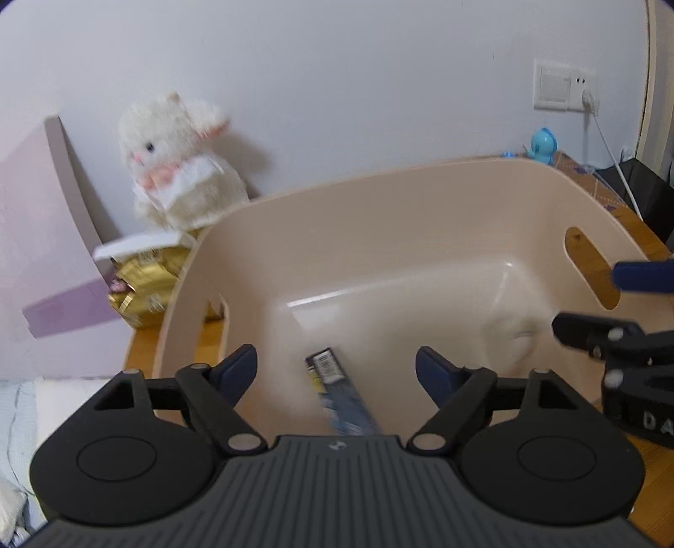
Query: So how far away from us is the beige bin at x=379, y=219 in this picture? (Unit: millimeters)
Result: 263
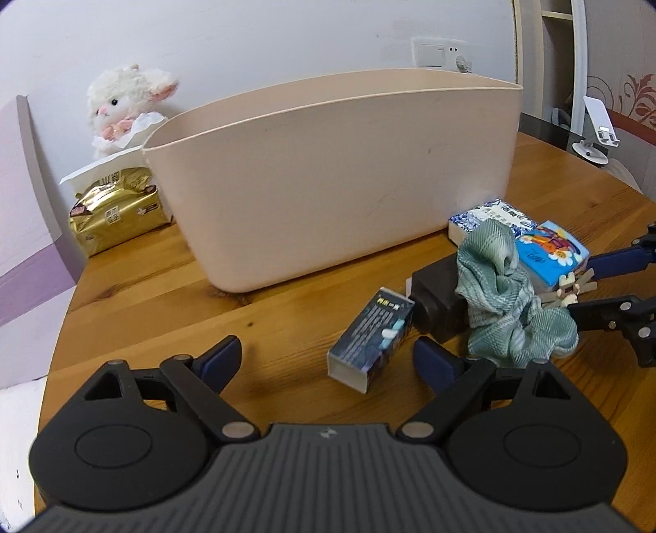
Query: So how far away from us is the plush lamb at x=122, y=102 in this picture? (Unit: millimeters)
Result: 319
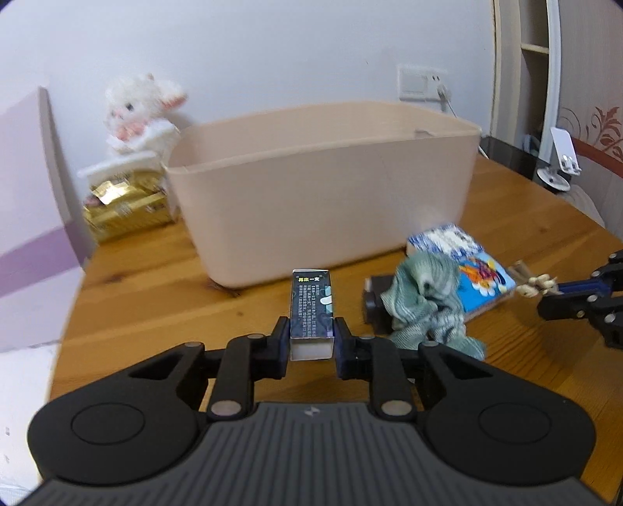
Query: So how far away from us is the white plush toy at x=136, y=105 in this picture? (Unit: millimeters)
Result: 365
